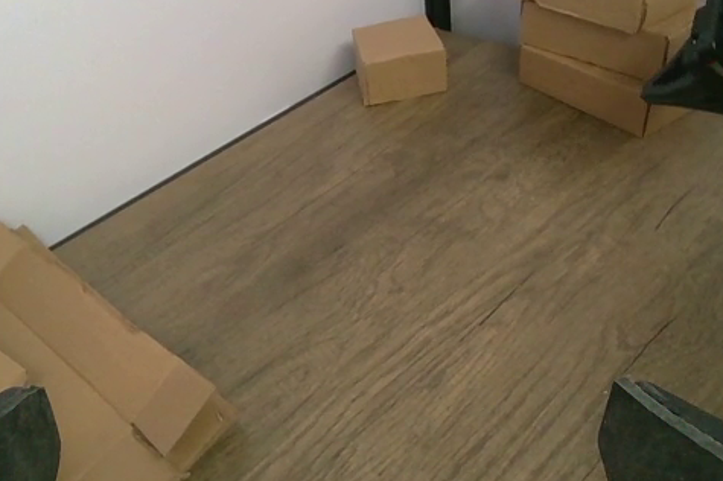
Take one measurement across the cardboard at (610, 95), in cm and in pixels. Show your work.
Physical size ~ 18.6 cm
Edge pixels: (521, 54), (669, 122)
Size in pixels = sqrt((669 - 521)**2 + (122 - 54)**2) = 163 px
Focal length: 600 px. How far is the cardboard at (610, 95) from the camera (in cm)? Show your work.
Distance from the camera = focal length * physical size / size in pixels = 600 * 18.6 / 163 = 68.5 cm
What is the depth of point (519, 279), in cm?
50.5
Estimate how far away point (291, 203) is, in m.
0.640
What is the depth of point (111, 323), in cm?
50.2
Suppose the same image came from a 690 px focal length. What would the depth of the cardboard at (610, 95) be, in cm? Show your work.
Distance from the camera = focal length * physical size / size in pixels = 690 * 18.6 / 163 = 78.7 cm
